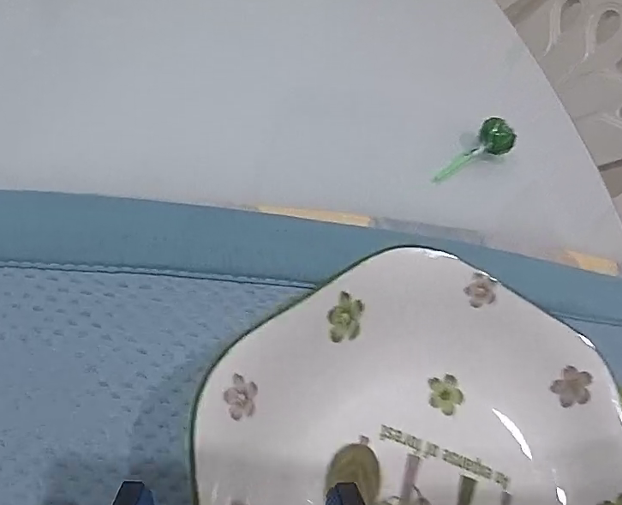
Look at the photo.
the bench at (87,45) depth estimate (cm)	27.3
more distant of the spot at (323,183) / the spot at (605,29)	spot at (605,29)
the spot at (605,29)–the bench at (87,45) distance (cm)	53.4
